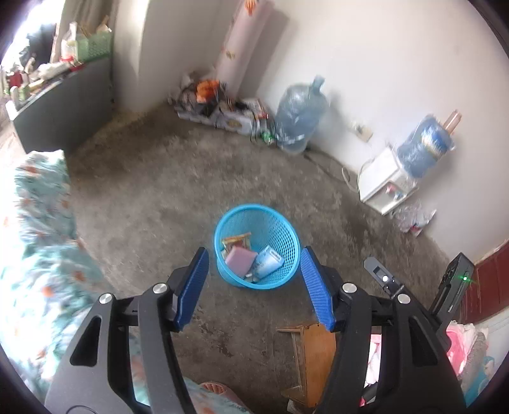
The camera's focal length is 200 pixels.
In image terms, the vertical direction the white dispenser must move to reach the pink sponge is down.
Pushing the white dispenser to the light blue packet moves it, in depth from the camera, closer
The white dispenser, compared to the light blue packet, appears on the right side in the image.
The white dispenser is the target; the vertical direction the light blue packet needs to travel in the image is up.
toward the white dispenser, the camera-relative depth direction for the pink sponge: farther
